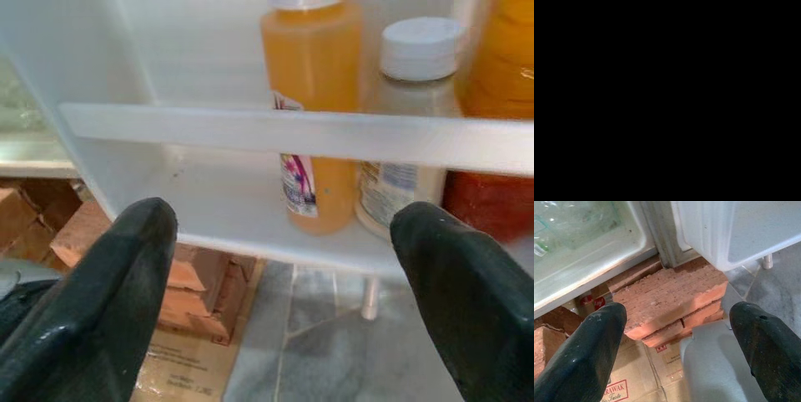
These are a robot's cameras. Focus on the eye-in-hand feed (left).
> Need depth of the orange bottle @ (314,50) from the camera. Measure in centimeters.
Roughly 18.8 cm from the viewpoint.
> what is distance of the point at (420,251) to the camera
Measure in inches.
Roughly 3.4 in from the viewpoint.
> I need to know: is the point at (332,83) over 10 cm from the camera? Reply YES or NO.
YES
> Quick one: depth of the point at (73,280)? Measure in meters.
Approximately 0.061 m.
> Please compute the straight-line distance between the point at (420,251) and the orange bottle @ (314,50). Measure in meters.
Straight line: 0.141 m.
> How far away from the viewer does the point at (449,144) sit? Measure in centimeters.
Roughly 15.9 cm.
